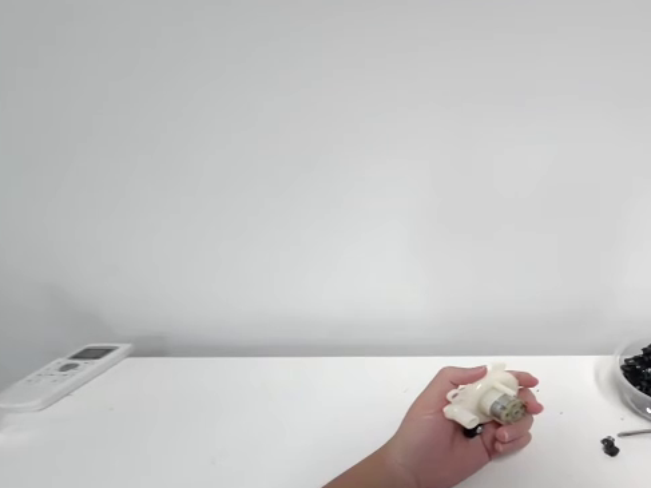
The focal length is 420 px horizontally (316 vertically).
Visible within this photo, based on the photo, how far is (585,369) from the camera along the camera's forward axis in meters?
0.40

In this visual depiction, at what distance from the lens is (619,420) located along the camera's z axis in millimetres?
313

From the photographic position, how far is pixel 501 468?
31.2 centimetres

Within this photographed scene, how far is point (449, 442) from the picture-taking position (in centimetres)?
31.4

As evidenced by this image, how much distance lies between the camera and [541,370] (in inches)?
16.66

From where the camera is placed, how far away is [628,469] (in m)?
0.26

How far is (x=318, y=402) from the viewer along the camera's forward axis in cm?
50.5

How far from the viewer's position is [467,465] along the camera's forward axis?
0.32m
